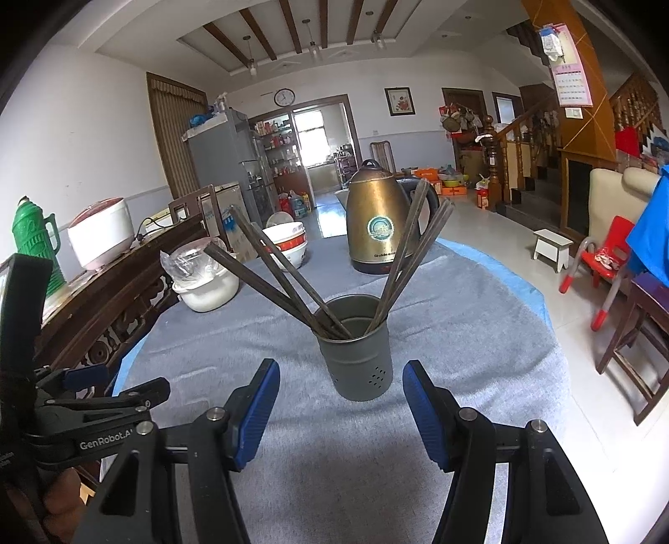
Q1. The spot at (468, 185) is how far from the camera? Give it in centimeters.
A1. 376.4cm

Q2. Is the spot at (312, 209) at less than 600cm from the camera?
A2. Yes

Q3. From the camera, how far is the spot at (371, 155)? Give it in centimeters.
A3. 410.3cm

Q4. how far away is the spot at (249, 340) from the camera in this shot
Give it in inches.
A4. 17.0in

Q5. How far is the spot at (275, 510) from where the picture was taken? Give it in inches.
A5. 7.0in

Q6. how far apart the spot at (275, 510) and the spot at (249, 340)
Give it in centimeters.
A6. 29.9cm

